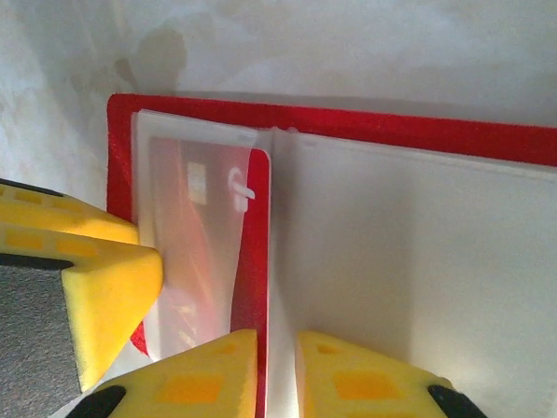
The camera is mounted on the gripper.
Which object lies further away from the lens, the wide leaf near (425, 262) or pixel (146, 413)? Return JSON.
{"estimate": "wide leaf near (425, 262)"}
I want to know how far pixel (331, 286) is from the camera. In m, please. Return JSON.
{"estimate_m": 0.091}
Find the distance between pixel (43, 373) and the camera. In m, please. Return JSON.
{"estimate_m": 0.086}
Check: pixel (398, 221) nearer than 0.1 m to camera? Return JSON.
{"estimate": true}
